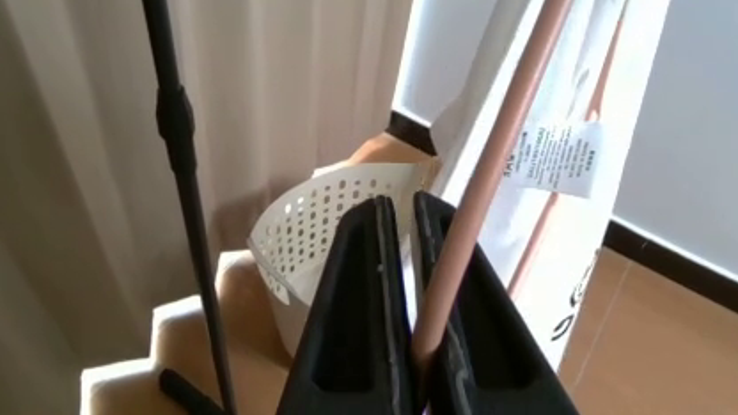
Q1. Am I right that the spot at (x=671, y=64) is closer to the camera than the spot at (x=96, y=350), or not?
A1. No.

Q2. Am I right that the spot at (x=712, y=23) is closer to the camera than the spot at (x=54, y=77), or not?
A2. No.

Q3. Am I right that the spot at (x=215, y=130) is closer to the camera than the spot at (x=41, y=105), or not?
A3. No.

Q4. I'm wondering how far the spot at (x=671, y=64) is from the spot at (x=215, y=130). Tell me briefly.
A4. approx 38.1 inches

